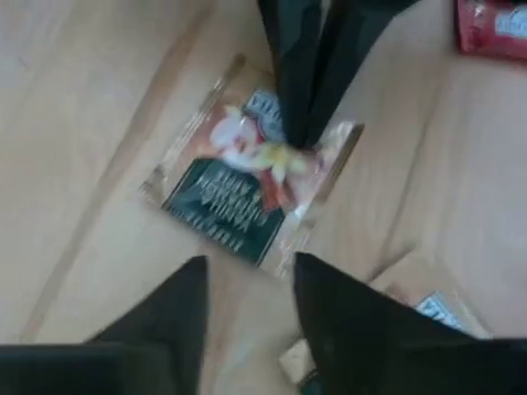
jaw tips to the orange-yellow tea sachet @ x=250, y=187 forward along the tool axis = 44 mm
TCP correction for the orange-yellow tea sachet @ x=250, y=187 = right: 5 mm, then up: 10 mm
